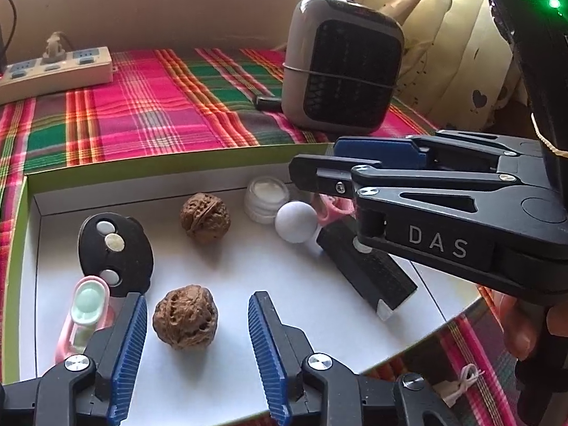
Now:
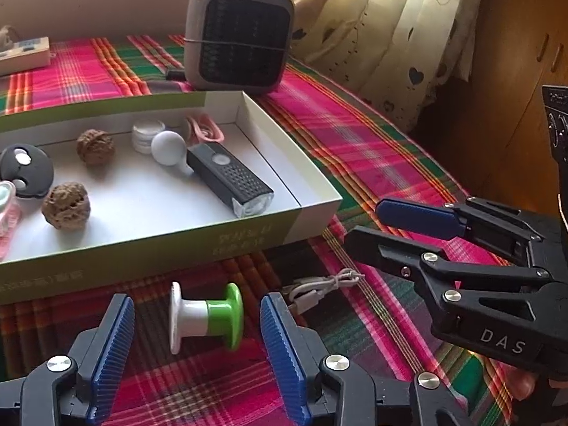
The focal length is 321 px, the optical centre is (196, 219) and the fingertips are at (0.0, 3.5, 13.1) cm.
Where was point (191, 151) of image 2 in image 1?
[324, 228]
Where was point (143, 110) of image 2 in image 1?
[255, 164]
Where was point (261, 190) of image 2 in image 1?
[408, 290]
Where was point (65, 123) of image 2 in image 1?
[158, 178]
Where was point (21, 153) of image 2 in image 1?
[109, 231]
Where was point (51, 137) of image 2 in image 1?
[139, 194]
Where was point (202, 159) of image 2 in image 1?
[340, 241]
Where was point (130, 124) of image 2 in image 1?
[241, 183]
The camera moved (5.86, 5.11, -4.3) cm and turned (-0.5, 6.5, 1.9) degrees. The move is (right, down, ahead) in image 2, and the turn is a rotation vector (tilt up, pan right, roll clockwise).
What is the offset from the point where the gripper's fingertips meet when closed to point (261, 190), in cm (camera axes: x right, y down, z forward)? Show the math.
In image 1: (408, 290)
Lens distortion: too large to triangulate
Estimated depth ≈ 19.8 cm
Right of the camera = (x - centre x) * depth / focal length = (261 - 196) * 19.8 / 321 = 4.0 cm
Down from the camera = (y - centre y) * depth / focal length = (190 - 219) * 19.8 / 321 = -1.8 cm
From the fingertips = (right, down, depth) - fingertips = (4.0, -1.8, 19.8) - (0.0, 3.5, 13.1) = (4.0, -5.3, 6.7) cm
Is that point where the fingertips would close? no
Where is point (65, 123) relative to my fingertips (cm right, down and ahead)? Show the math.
In image 1: (158, 178)
Lens distortion: too large to triangulate
Estimated depth ≈ 23.4 cm
Right of the camera ≈ -10.4 cm
Down from the camera ≈ -7.7 cm
From the fingertips = (right, down, depth) - fingertips = (-10.4, -7.7, 23.4) - (0.0, 3.5, 13.1) = (-10.4, -11.2, 10.3) cm
Is that point where the fingertips would close? no
